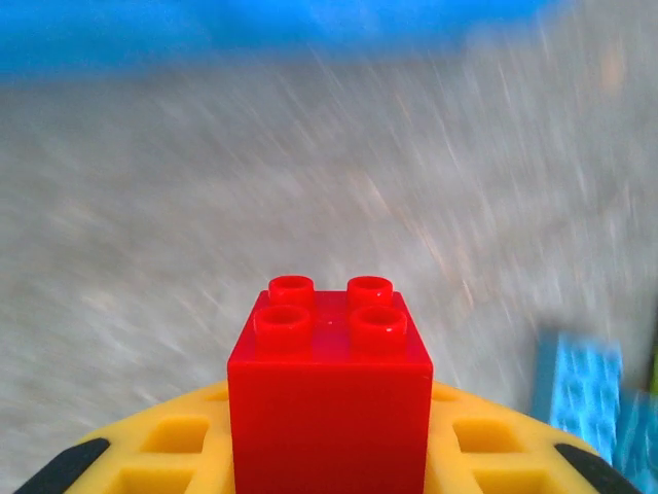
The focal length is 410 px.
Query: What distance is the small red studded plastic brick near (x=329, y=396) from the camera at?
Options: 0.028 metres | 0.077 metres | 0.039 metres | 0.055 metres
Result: 0.055 metres
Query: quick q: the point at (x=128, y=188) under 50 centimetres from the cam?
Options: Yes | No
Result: Yes
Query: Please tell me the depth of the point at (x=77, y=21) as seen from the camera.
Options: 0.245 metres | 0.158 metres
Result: 0.158 metres
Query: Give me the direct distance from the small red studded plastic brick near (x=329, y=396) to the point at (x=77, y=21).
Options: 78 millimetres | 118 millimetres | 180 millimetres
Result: 180 millimetres
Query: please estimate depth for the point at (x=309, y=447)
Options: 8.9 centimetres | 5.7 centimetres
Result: 5.7 centimetres
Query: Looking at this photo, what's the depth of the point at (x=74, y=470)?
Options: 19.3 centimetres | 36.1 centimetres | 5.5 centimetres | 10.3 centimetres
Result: 5.5 centimetres
